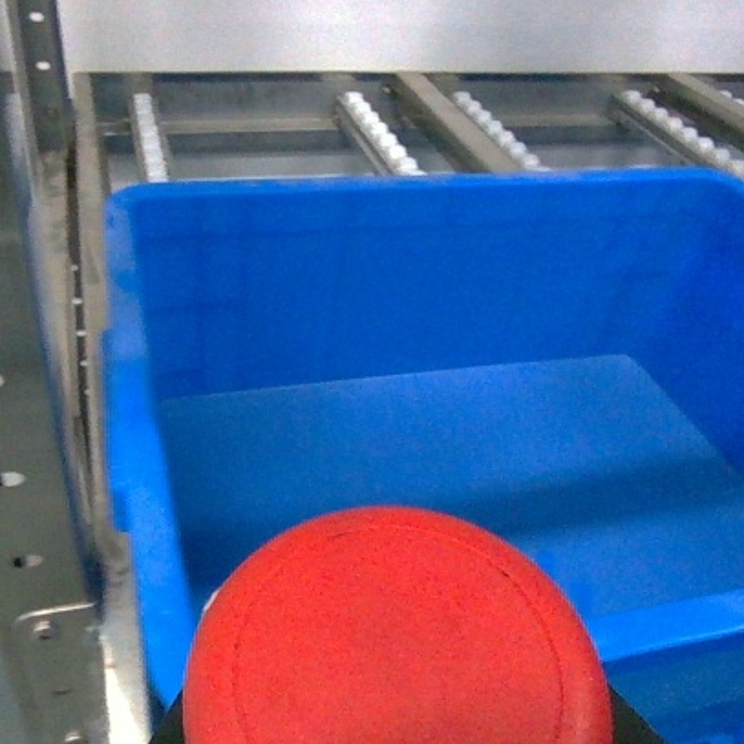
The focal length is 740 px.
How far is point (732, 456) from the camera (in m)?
0.533
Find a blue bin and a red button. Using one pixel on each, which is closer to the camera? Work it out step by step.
Blue bin: pixel (613, 370), depth ≈ 59.6 cm
Red button: pixel (397, 686), depth ≈ 6.5 cm
Compare the depths: 6.5 < 59.6
Closer: red button
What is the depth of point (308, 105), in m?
1.014
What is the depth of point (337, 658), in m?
0.066
